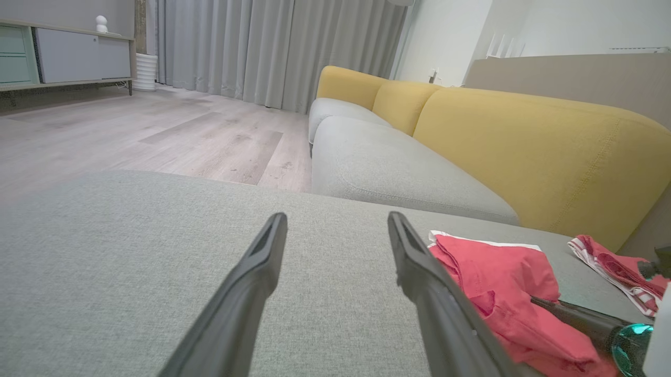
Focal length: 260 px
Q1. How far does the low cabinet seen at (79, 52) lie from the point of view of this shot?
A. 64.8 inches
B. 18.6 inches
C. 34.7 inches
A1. A

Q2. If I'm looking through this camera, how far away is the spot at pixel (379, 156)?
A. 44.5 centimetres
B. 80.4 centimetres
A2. B

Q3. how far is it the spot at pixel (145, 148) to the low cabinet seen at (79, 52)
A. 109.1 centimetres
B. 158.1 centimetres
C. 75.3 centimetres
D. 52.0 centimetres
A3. A

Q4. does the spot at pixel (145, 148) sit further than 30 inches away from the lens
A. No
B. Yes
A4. B

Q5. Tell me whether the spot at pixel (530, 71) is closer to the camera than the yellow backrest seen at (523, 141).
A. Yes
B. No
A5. B

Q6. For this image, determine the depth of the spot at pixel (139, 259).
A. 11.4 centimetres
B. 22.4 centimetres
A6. B

